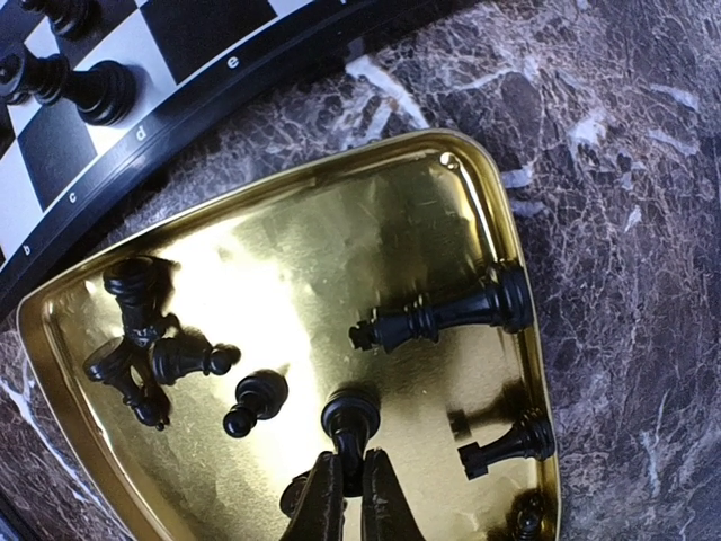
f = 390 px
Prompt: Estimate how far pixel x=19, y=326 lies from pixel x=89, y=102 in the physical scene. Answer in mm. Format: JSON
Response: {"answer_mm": 94}

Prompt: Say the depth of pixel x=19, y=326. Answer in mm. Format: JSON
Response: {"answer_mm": 110}

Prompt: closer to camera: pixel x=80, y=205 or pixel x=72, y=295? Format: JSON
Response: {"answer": "pixel x=80, y=205"}

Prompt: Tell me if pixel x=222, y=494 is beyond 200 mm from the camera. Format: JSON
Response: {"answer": false}

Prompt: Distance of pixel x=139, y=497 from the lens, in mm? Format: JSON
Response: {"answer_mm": 135}

